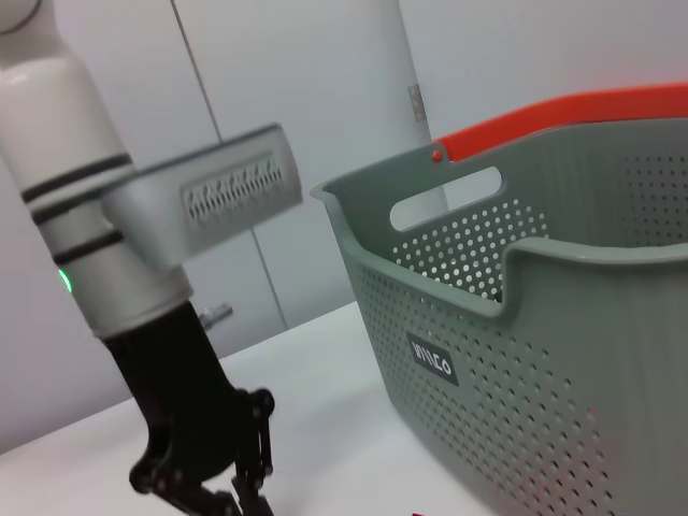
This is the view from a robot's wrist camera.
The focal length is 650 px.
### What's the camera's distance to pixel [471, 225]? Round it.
57 cm

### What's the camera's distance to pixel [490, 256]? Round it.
58 cm

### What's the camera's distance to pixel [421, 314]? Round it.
36 cm

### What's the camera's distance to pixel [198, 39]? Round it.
71 cm

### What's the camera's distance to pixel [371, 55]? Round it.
78 cm

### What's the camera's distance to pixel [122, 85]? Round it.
70 cm

